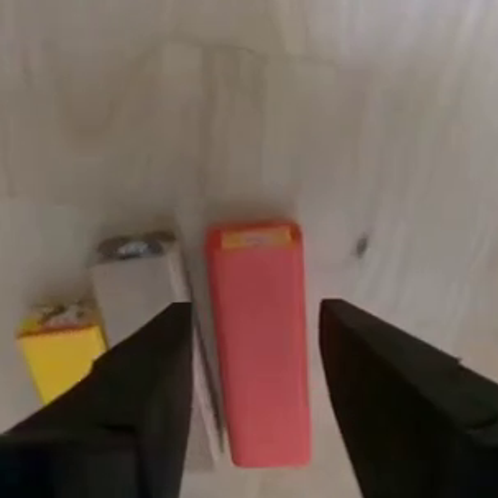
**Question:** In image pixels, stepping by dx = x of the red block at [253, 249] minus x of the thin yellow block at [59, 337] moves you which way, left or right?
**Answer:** Right.

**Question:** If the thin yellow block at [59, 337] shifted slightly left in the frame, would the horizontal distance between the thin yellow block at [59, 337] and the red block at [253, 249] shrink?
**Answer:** No.

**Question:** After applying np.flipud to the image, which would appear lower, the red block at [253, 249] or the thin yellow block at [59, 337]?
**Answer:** The red block.

